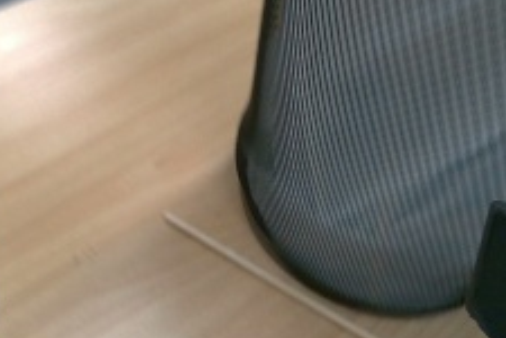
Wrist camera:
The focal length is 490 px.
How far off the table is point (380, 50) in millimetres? 146
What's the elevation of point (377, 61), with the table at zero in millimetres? 142
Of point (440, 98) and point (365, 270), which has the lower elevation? point (365, 270)
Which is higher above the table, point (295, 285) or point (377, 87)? point (377, 87)
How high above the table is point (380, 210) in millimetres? 83
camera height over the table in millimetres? 268
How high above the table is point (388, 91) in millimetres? 133
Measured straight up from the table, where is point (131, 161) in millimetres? 0
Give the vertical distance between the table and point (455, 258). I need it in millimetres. 71
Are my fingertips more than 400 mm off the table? no
